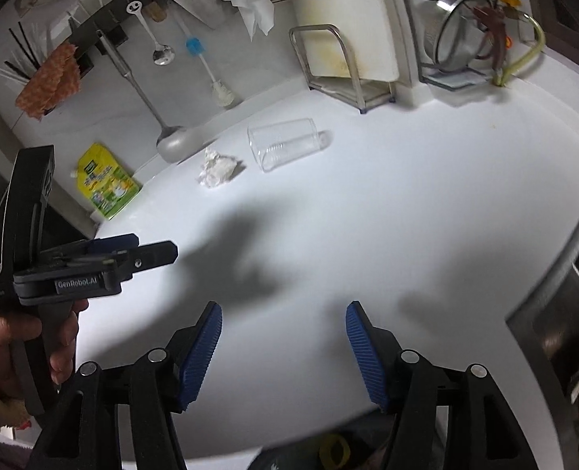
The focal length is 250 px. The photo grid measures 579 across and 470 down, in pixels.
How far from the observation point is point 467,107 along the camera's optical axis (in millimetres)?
324

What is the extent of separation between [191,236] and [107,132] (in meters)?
0.378

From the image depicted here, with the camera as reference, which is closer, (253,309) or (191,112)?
(253,309)

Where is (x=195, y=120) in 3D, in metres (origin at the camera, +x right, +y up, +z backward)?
(-0.215, 0.268, -0.503)

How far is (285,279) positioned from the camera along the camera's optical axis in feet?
0.821

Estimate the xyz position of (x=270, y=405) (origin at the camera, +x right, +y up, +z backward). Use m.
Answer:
(-0.016, -0.146, -0.178)

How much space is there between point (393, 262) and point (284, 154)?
0.229 meters

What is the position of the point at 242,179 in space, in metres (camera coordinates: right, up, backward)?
(-0.074, 0.088, -0.383)

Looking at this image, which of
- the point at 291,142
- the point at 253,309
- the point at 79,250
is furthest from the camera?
the point at 291,142

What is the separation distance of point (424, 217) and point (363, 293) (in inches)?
4.22

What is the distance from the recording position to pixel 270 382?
19.1 centimetres

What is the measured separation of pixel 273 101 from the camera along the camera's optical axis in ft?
1.757

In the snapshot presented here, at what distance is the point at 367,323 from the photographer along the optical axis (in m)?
0.097

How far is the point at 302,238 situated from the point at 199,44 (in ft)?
1.497

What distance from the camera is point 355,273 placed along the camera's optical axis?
228 millimetres

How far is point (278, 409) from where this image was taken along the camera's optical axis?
17.4cm

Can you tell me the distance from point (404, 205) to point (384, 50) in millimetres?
220

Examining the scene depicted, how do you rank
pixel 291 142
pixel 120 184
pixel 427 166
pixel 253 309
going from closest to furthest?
pixel 253 309 < pixel 427 166 < pixel 291 142 < pixel 120 184

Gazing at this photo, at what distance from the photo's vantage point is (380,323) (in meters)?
0.192

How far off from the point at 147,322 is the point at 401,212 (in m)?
0.341

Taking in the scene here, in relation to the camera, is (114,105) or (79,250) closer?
(79,250)

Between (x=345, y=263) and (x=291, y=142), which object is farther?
(x=291, y=142)

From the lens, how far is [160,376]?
0.064 meters
